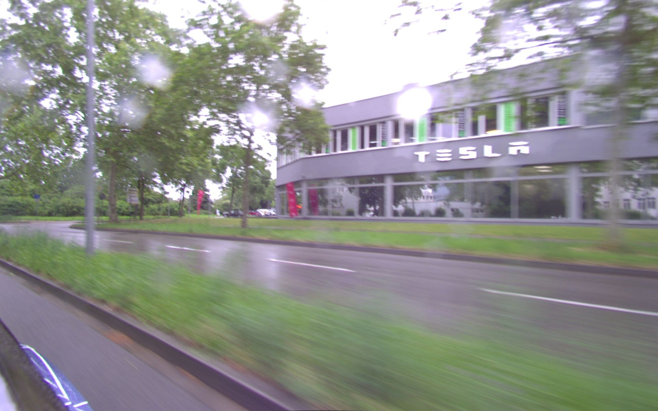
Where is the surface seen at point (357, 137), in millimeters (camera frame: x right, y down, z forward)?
(2423, -4687, 24473)

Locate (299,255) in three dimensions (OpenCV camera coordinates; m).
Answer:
(-0.81, 1.64, 11.35)

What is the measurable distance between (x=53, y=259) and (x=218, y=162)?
1371 inches

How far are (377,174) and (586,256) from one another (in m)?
15.7

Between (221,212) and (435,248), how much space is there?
7110 centimetres

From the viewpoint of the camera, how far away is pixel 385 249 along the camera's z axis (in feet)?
36.3

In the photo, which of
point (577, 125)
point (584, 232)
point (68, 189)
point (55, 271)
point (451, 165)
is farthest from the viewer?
point (68, 189)

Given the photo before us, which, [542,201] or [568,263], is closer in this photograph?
[568,263]

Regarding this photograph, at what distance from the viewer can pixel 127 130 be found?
23.2m

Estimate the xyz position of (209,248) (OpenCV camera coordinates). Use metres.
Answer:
(-4.58, 1.74, 13.72)

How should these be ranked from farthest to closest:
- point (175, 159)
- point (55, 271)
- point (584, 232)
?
point (175, 159)
point (584, 232)
point (55, 271)

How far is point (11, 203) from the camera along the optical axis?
58827mm

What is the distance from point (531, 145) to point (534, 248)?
34.3ft

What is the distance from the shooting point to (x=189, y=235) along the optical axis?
18.4m

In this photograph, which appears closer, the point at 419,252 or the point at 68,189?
the point at 419,252

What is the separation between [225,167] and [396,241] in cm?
3538

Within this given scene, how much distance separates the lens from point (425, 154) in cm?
2125

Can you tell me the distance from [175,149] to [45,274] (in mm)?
19445

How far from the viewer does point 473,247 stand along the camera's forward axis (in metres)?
9.72

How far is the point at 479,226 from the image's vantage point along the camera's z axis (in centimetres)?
1817

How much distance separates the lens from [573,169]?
55.9ft

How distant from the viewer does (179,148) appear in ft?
92.9
